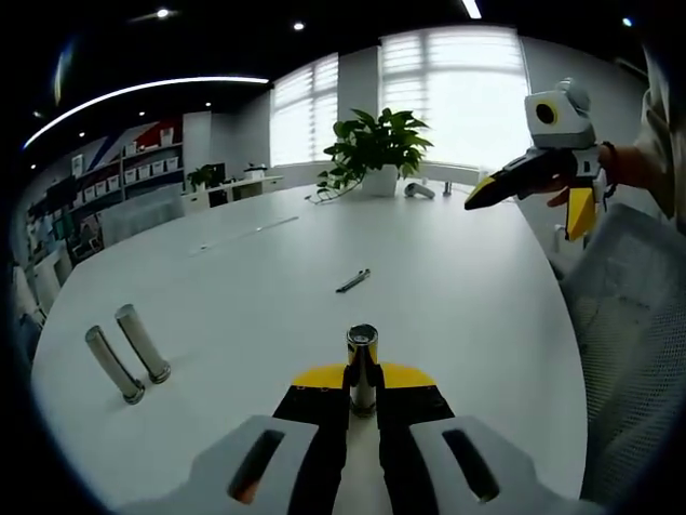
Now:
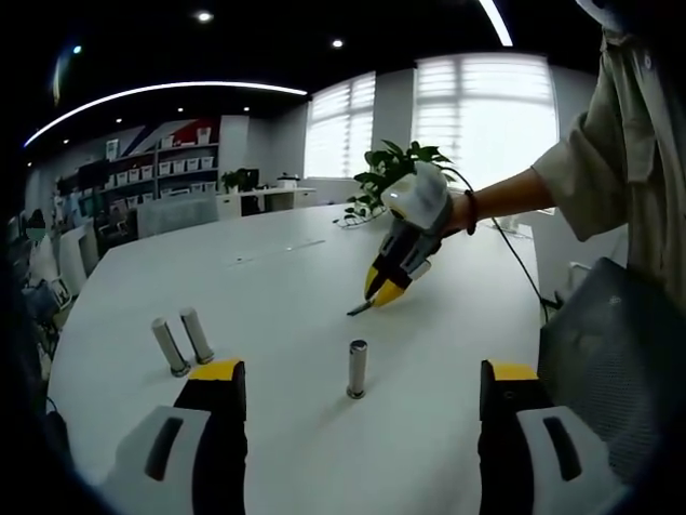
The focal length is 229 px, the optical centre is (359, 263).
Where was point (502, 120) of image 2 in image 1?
[472, 91]
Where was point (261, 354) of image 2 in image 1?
[231, 359]
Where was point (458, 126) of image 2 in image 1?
[426, 98]
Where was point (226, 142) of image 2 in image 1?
[190, 140]
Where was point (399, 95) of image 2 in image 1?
[363, 74]
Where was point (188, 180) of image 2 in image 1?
[155, 184]
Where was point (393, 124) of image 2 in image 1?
[359, 102]
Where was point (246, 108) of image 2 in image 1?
[208, 104]
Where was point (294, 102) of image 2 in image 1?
[256, 92]
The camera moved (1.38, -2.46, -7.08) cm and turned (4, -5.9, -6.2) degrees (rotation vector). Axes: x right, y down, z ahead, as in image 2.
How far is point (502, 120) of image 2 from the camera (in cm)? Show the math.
Match in image 1: (472, 91)
Lens distortion: too large to triangulate
Estimated depth: about 168.1 cm
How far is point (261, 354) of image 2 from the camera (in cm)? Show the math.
Match in image 1: (231, 359)
Lens distortion: too large to triangulate
Estimated depth: about 22.8 cm
